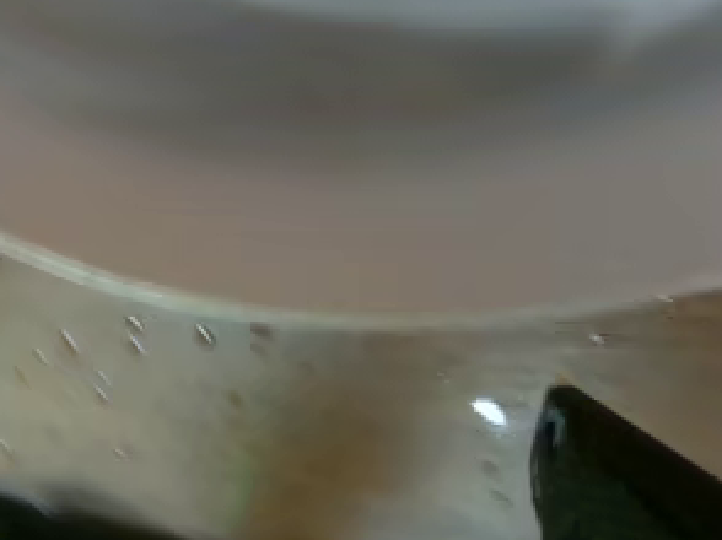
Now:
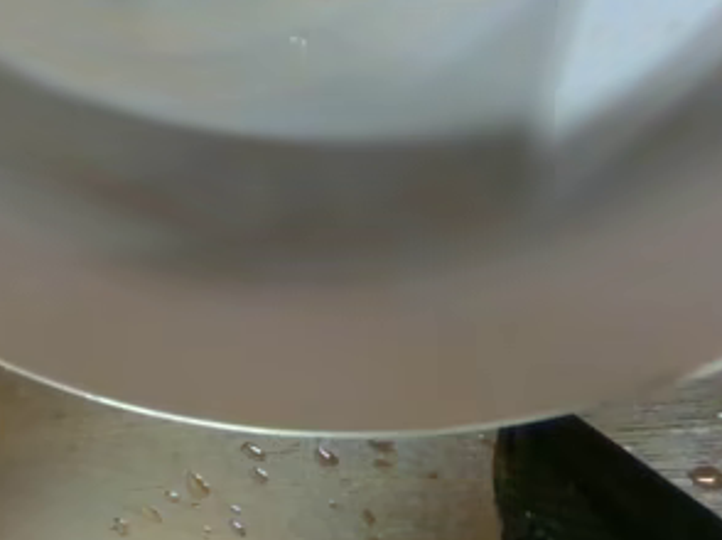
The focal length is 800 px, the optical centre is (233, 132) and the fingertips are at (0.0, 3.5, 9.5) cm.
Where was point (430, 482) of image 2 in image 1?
[300, 370]
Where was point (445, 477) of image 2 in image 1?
[316, 368]
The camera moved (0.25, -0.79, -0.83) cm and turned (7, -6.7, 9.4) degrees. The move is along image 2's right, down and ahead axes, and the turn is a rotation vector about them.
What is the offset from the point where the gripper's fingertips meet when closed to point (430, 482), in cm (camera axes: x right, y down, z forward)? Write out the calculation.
In image 1: (300, 370)
Lens distortion: small
Without the rotation = (300, 370) rotated by (-7, 6.7, -9.4) degrees = (450, 463)
Shift in x = 450 − 430 = 20 px
Pixels from centre = 450 − 233 = 217 px
Depth = (focal length × move right − pixels from centre × move ahead) / shift = (800 × 0.25 − 217 × (-0.83)) / 20 = (200 − (-180.11)) / 20 = 380.11 / 20 = 19.0 cm
Right of the camera = (x − centre x) × depth / focal length = (430 − 233) × 19.0 / 800 = 4.7 cm
Down from the camera = (y − centre y) × depth / focal length = (482 − 132) × 19.0 / 800 = 8.3 cm
Offset = (right, down, depth) − fingertips = (4.7, 8.3, 19.0) − (0.0, 3.5, 9.5) = (4.7, 4.8, 9.5) cm
Between the fingers? no
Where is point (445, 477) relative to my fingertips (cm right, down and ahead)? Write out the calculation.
In image 1: (316, 368)
Lens distortion: small
Without the rotation = (316, 368) rotated by (-7, 6.7, -9.4) degrees = (467, 459)
Shift in x = 467 − 445 = 22 px
Pixels from centre = 467 − 233 = 234 px
Depth = (focal length × move right − pixels from centre × move ahead) / shift = (800 × 0.25 − 234 × (-0.83)) / 22 = (200 − (-194.22)) / 22 = 394.22 / 22 = 17.9 cm
Right of the camera = (x − centre x) × depth / focal length = (445 − 233) × 17.9 / 800 = 4.7 cm
Down from the camera = (y − centre y) × depth / focal length = (477 − 132) × 17.9 / 800 = 7.7 cm
Offset = (right, down, depth) − fingertips = (4.7, 7.7, 17.9) − (0.0, 3.5, 9.5) = (4.7, 4.2, 8.4) cm
Between the fingers? no
